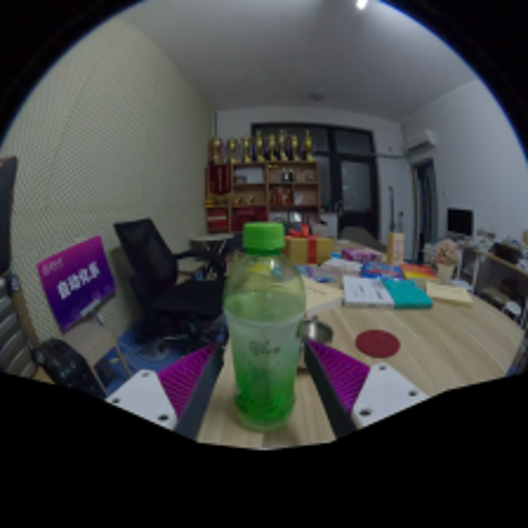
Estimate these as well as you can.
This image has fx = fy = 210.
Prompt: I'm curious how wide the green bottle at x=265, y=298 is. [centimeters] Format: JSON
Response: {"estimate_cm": 5.0}

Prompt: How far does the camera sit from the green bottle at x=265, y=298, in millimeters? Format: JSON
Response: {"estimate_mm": 130}

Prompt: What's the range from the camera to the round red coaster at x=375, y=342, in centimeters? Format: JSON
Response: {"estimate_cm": 31.3}

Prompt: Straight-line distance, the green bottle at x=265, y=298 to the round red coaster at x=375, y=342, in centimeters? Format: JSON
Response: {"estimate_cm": 29.8}

